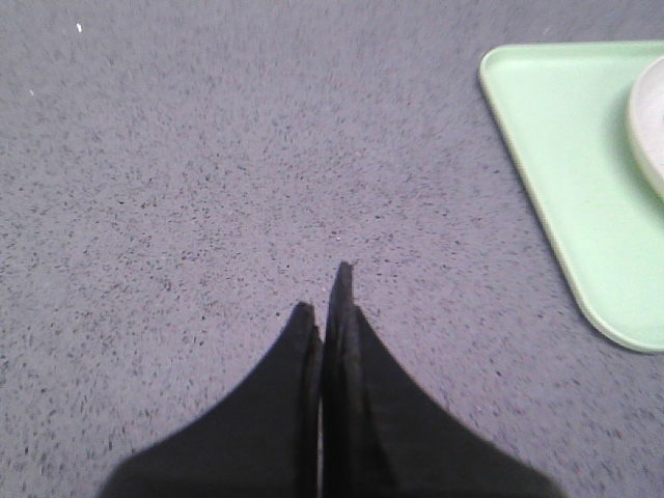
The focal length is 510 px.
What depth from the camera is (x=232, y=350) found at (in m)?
0.270

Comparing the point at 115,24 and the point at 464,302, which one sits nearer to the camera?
the point at 464,302

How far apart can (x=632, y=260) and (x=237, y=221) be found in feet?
0.807

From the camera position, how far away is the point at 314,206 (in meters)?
0.331

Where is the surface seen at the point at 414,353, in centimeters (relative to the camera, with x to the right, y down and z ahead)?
(4.4, 6.8, 27.4)

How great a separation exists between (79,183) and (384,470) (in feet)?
1.072

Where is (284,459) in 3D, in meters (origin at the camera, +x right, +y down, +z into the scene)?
(-0.005, 0.026, 0.058)

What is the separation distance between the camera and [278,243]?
31.2 centimetres

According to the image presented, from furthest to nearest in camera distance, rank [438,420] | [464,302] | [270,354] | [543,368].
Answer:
[464,302]
[543,368]
[270,354]
[438,420]

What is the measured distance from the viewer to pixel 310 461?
7.3 cm

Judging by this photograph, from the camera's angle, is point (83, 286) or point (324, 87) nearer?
point (83, 286)

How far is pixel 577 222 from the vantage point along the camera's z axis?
0.332 m

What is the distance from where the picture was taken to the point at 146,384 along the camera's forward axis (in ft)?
0.844

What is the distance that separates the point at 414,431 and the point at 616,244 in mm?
306

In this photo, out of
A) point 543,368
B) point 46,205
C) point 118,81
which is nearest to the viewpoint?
point 543,368

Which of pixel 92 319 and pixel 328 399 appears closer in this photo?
pixel 328 399

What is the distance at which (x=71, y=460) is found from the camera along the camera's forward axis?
0.234 meters

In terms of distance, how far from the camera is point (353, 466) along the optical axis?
6.9cm

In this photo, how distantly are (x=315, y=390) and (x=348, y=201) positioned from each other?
246 mm

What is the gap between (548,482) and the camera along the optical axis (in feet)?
0.188

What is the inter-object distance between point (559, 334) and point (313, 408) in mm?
241

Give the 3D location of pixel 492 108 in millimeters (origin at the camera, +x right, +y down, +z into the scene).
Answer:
(122, -90, 391)

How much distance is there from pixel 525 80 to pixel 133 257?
0.329 m
